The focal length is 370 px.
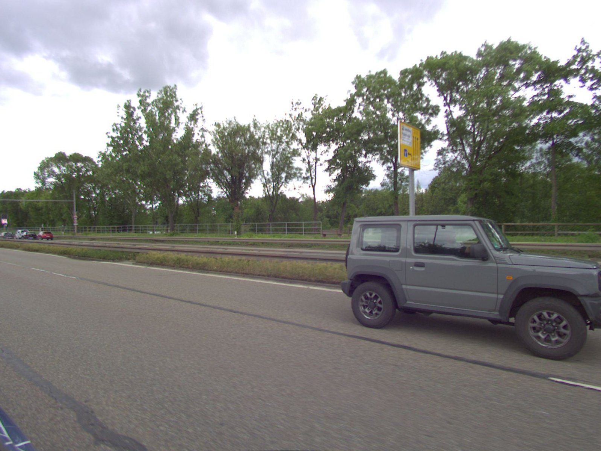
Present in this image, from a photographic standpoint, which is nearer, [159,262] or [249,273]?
[249,273]

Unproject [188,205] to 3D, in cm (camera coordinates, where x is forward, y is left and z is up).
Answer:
(5005, 1516, 258)

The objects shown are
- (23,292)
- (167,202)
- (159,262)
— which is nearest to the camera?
(23,292)

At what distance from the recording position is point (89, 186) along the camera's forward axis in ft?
248

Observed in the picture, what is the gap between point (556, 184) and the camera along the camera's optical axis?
97.9 ft

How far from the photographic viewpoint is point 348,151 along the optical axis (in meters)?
29.5

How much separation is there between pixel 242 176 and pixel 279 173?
969 cm

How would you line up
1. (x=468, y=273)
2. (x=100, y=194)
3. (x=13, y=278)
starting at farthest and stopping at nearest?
(x=100, y=194)
(x=13, y=278)
(x=468, y=273)

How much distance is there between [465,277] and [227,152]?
31387mm

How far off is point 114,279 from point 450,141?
29.6 metres

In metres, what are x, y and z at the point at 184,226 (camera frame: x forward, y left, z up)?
(63.70, 20.00, -0.11)

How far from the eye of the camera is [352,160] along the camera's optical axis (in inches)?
1306

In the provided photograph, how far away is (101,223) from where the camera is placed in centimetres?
7664

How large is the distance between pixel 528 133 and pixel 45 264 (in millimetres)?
30422

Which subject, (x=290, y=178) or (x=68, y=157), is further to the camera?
(x=68, y=157)

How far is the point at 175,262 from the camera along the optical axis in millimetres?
15092

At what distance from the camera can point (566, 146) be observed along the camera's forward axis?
980 inches

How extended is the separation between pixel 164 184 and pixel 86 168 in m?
32.2

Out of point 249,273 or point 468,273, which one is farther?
point 249,273

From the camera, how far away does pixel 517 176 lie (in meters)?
29.9

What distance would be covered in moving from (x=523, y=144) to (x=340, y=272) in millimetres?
26695

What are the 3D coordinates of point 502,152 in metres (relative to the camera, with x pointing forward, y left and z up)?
(28.97, -15.37, 5.43)

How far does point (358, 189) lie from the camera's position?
34.0 meters
